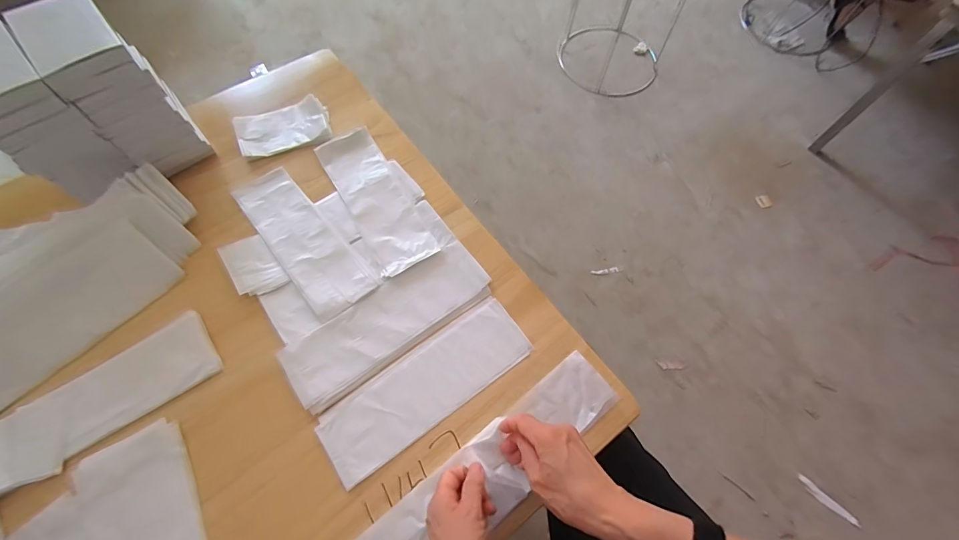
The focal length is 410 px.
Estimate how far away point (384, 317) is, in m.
0.504
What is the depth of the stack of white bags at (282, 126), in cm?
61.9
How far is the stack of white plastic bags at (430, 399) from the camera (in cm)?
47.4
